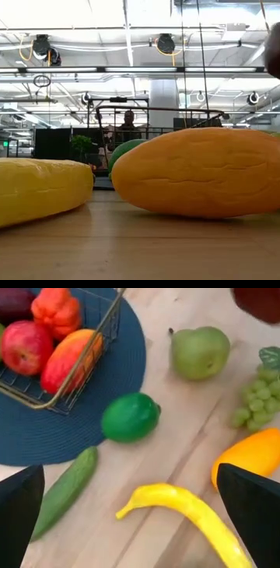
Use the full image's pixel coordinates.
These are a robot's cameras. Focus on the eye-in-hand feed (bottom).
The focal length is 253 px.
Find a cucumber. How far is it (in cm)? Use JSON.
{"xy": [64, 492], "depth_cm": 34.7}
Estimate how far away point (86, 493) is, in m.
0.374
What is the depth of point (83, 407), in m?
0.405
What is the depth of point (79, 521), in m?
0.365
